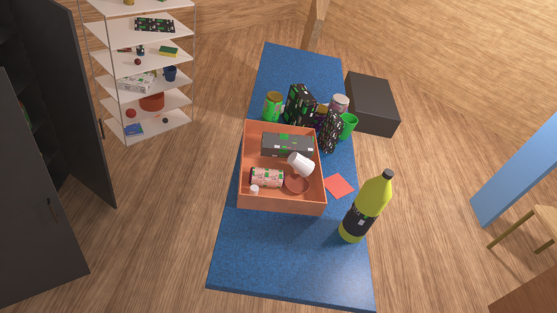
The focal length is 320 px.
Operator: What's the range from the camera to the cup at (301, 164)?
Robot: Approximately 1.18 m.
Operator: How far off is the box at (299, 107) from whoever took this picture?
Robot: Maybe 1.35 m.
Operator: The surface at (286, 167) or the surface at (76, 167): which one is nearer the camera?
Robot: That would be the surface at (286, 167).
Operator: The surface at (269, 83) and the surface at (269, 128): which one is nearer to the camera?
Robot: Going with the surface at (269, 128).
Operator: please estimate depth for the surface at (354, 237)
Robot: 1.07 m, roughly.
Operator: What depth does the camera see the surface at (235, 144) at?
Robot: It's roughly 2.44 m from the lens.
Operator: depth of the surface at (294, 74)
Robot: Somewhere near 1.84 m.
